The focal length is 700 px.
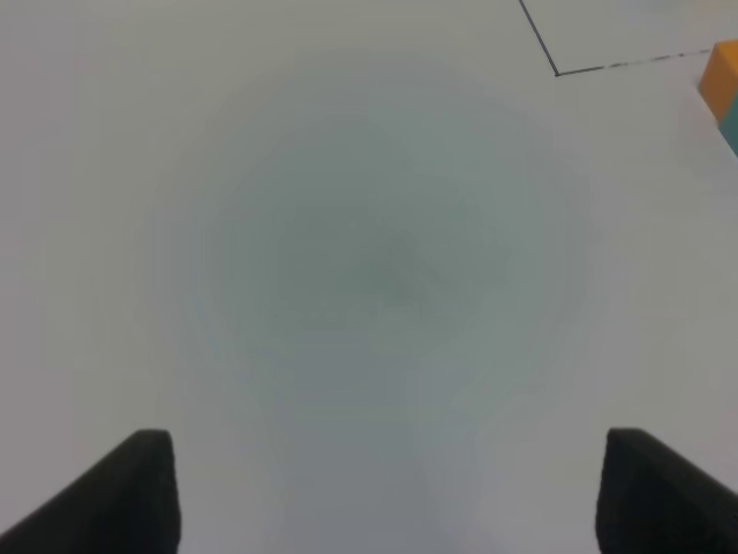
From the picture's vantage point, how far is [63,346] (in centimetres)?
40.0

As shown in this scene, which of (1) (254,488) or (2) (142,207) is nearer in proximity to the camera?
(1) (254,488)

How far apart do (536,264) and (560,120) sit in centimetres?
12.3

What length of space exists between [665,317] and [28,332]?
35.9 cm

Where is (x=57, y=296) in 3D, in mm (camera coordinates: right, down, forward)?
(-185, 14, 421)

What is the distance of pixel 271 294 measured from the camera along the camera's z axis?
41.3 centimetres

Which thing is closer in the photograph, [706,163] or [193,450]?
[193,450]

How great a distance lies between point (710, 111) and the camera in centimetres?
47.7

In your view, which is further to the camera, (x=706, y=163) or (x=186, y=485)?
(x=706, y=163)

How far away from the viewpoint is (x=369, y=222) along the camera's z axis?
17.33 inches

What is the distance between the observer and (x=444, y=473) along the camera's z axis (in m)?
0.346

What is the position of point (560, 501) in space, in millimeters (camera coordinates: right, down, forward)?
(91, 108, 335)

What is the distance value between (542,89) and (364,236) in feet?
0.580

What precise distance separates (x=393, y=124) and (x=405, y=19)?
11.7cm

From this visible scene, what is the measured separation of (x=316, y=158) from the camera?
1.554 feet

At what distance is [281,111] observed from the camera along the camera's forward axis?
1.648 feet

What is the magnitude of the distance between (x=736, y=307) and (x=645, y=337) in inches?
2.18

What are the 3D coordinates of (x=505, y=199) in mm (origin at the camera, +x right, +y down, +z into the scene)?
(87, -47, 444)

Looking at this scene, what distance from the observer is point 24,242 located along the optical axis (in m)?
0.446

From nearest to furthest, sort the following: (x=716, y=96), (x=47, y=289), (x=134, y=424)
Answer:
(x=134, y=424) → (x=47, y=289) → (x=716, y=96)

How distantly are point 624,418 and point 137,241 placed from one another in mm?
301

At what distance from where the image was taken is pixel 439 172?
1.508 feet

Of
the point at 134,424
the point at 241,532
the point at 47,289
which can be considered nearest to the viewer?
the point at 241,532
